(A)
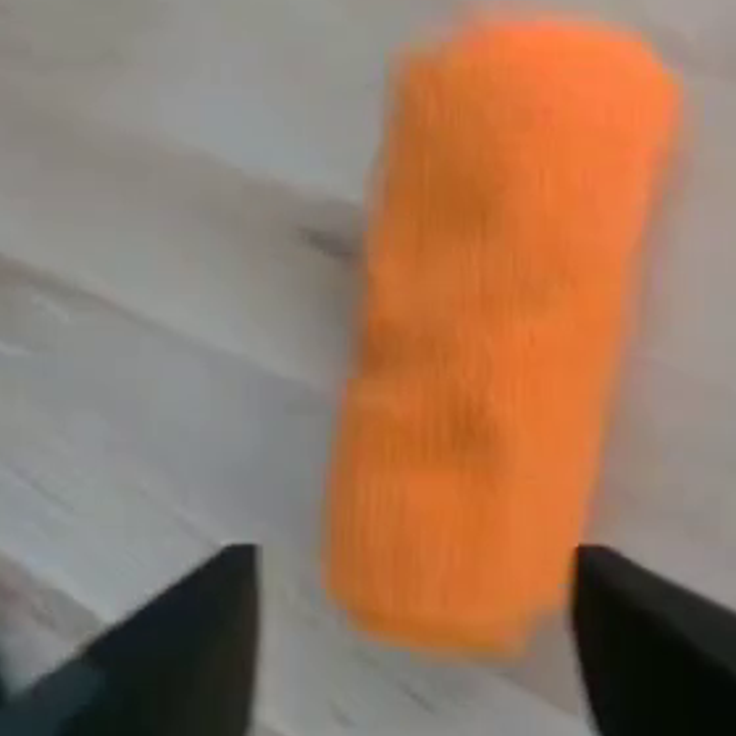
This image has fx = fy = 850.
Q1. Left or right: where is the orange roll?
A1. Right

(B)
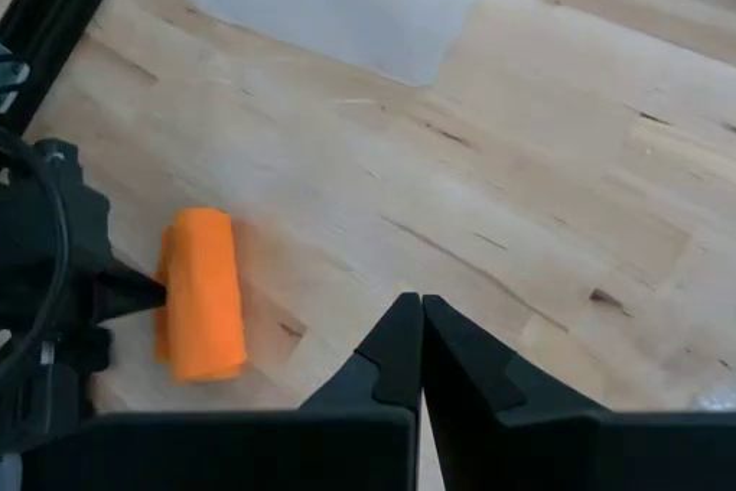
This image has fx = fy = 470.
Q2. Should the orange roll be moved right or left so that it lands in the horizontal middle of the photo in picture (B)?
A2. Right

